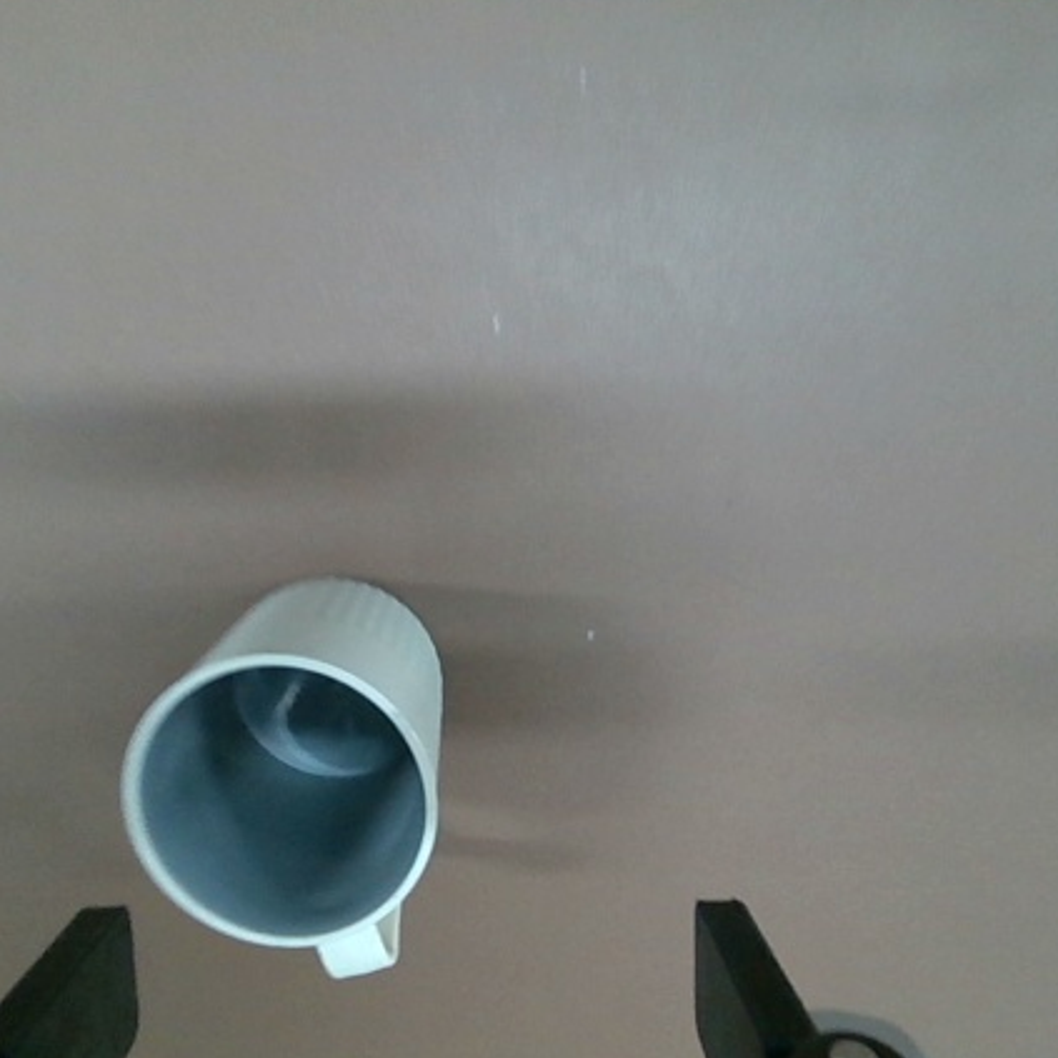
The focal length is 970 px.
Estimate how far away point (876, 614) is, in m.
0.329
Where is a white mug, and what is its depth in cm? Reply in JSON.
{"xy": [283, 761], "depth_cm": 33.9}
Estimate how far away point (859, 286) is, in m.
0.302
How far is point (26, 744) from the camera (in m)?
0.347
